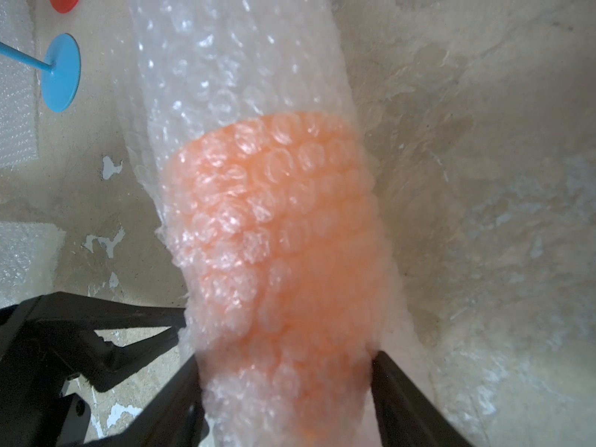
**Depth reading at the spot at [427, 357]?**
13.1 cm

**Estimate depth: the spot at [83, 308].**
13.1 cm

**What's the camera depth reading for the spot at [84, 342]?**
13.2 cm

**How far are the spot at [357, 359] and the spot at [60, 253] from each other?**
32.5 cm

